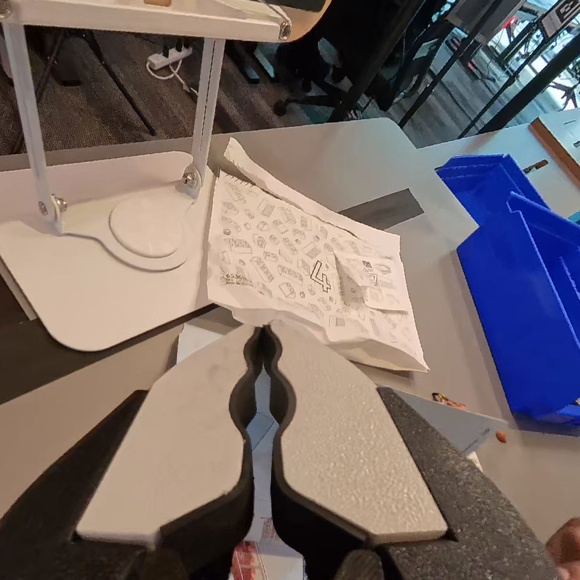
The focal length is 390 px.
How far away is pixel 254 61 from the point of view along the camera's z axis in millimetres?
2456

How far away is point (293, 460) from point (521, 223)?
56.7cm

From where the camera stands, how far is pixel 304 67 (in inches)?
94.18

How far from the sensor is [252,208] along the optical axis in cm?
43.0

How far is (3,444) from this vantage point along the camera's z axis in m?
0.212

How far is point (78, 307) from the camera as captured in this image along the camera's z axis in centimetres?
28.2

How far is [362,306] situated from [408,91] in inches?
85.92

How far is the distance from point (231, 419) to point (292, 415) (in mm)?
14

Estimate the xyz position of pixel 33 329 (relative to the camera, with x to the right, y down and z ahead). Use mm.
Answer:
(-182, 29, 260)

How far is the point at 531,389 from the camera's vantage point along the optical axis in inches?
18.62

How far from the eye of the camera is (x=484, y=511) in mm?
64

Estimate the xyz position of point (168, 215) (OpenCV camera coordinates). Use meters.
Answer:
(-0.114, -0.066, 0.367)

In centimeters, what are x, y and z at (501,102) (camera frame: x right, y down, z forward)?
(215.8, -187.3, 457.1)

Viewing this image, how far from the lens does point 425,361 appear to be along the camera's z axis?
45.8cm

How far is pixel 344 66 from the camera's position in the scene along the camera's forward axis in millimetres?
2042

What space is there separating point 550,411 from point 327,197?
36.9cm
